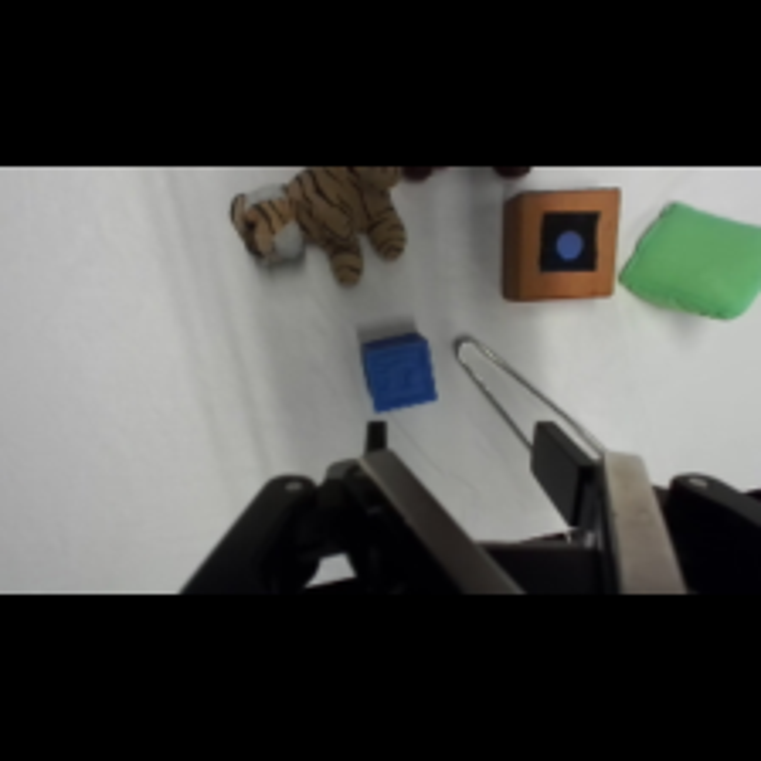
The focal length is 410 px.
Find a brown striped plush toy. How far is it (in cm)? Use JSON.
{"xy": [327, 208], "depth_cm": 30.9}
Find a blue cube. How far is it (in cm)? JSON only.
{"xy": [399, 372], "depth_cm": 35.4}
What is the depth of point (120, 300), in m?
0.37
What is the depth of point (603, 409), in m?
0.43
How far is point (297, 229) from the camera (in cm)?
32.5
